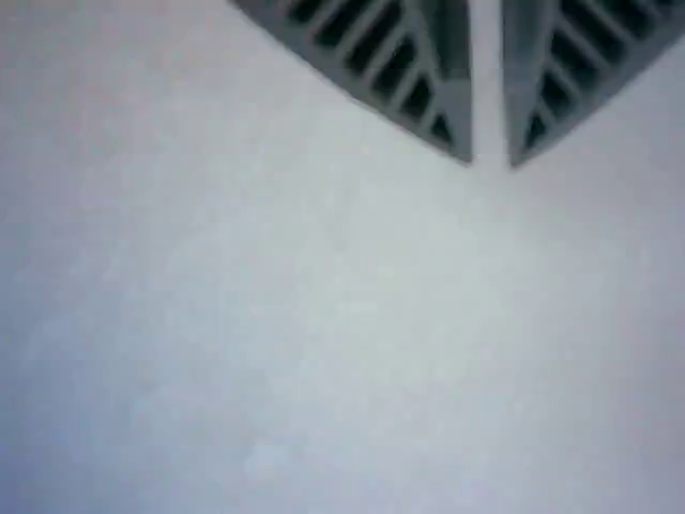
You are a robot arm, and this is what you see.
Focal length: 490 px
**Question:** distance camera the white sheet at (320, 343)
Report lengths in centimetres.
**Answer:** Estimated at 16.1 cm.

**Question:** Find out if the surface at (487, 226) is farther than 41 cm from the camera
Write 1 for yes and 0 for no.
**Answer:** 0

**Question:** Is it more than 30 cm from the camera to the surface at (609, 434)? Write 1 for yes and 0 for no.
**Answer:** 0

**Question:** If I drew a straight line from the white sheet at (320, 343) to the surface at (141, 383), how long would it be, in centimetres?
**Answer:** Approximately 6.0 cm.

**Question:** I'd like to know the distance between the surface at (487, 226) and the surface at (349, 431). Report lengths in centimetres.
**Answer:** Approximately 8.2 cm.

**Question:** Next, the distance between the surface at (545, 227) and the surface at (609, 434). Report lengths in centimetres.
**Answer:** Close to 6.7 cm.

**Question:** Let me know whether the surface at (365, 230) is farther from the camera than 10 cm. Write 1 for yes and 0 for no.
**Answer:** 1

